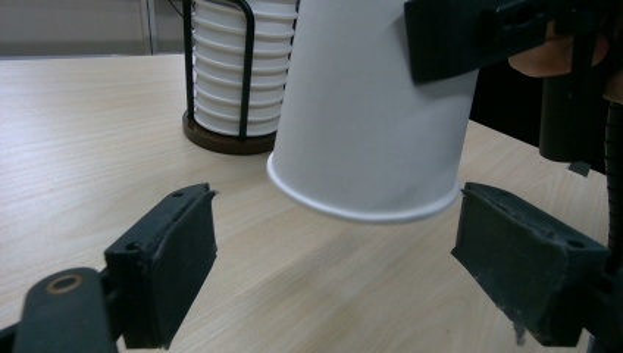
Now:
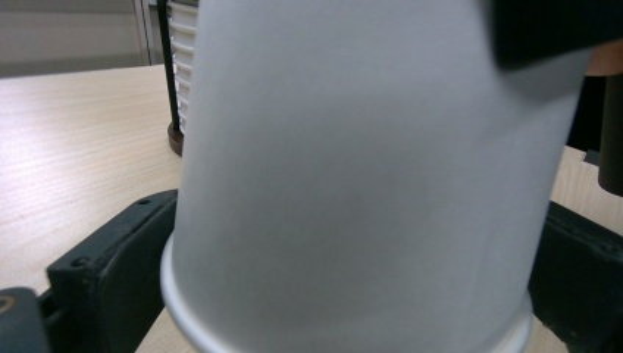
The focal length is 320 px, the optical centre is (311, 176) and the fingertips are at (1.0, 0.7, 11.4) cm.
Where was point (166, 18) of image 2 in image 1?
[190, 13]
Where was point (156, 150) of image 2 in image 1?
[171, 136]
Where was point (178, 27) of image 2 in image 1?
[201, 22]
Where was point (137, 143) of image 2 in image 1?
[152, 129]
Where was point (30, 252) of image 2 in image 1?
[62, 221]
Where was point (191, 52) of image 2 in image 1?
[215, 47]
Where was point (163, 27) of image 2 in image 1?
[186, 21]
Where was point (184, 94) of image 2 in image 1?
[202, 85]
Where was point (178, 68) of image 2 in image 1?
[198, 60]
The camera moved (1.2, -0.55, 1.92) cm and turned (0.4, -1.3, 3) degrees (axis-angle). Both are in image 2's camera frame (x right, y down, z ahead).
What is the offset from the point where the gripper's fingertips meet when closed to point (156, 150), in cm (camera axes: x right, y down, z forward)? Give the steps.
In image 1: (171, 136)
Lens distortion: small
Without the rotation = (171, 136) rotated by (-0.4, 1.3, -3) degrees = (178, 146)
Parallax in x = 178 - 156 = 22 px
Pixels from centre = 178 - 311 = -133 px
Depth = (focal length · move right - pixels from centre · move ahead) / parallax = (320 · 1.2 - (-133) · 1.92) / 22 = (384 - (-255.36)) / 22 = 639.36 / 22 = 29.1 cm
Right of the camera = (x - centre x) · depth / focal length = (156 - 311) · 29.1 / 320 = -14.1 cm
Down from the camera = (y - centre y) · depth / focal length = (150 - 176) · 29.1 / 320 = -2.4 cm
From the fingertips = (right, down, depth) - fingertips = (-14.1, -2.4, 29.1) - (1.0, 0.7, 11.4) = (-15.1, -3.1, 17.7) cm
Between the fingers? no
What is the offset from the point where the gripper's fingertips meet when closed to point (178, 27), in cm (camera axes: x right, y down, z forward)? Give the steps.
In image 1: (201, 22)
Lens distortion: small
Without the rotation = (201, 22) rotated by (-0.4, 1.3, -3) degrees = (202, 32)
Parallax in x = 202 - 178 = 24 px
Pixels from centre = 202 - 311 = -109 px
Depth = (focal length · move right - pixels from centre · move ahead) / parallax = (320 · 1.2 - (-109) · 1.92) / 24 = (384 - (-209.28)) / 24 = 593.28 / 24 = 24.7 cm
Right of the camera ≈ -10.4 cm
Down from the camera ≈ -11.7 cm
From the fingertips = (right, down, depth) - fingertips = (-10.4, -11.7, 24.7) - (1.0, 0.7, 11.4) = (-11.4, -12.4, 13.3) cm
Between the fingers? no
